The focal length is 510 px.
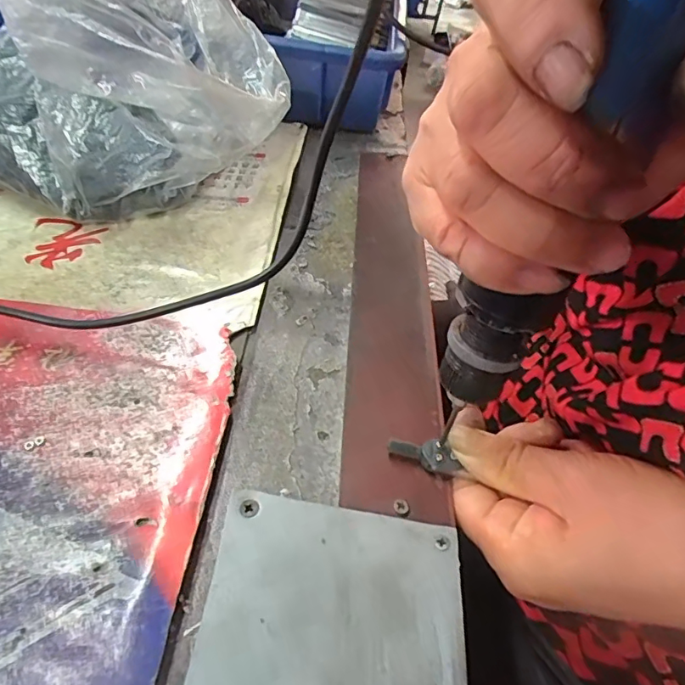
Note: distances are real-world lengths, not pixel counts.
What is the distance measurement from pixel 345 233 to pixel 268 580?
0.238 meters

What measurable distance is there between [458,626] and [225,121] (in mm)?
305

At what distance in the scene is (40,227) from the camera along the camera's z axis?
0.329 m

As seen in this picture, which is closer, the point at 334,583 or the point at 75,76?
the point at 334,583

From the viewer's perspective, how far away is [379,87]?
0.430 meters

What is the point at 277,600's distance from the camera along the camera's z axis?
195mm

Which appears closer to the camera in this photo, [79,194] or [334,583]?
[334,583]

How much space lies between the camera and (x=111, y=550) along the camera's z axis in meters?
0.203

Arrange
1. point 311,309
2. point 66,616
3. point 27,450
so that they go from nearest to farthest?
point 66,616, point 27,450, point 311,309

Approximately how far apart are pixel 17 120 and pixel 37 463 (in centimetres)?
25.2

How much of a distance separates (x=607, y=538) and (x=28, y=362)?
0.272 m

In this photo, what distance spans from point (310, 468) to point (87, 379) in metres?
0.124

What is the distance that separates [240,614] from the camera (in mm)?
190

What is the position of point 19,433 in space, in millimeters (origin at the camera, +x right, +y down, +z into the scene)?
(-153, 43, 231)

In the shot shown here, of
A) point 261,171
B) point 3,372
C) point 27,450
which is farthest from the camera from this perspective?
point 261,171

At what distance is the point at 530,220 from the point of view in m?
0.138

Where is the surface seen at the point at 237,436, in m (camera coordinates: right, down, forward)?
(-0.052, 0.045, 0.246)

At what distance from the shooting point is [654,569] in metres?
0.181

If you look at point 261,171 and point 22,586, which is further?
point 261,171

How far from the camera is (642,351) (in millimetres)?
215

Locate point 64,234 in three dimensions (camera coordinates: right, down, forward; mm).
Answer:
(-189, -73, 326)

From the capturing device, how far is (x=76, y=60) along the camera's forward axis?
30.8 cm

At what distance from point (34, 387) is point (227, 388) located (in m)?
0.098
